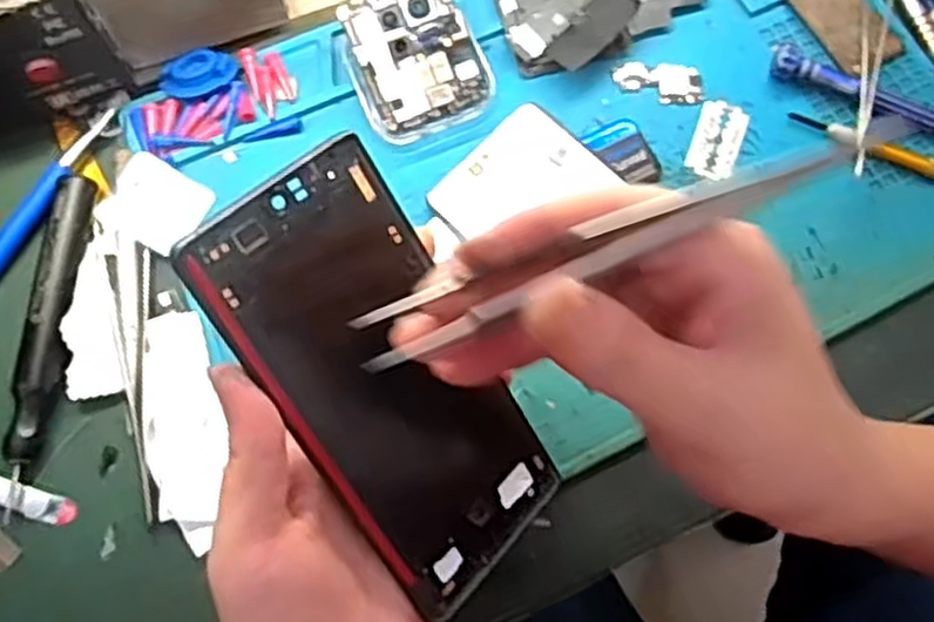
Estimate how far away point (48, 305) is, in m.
0.372
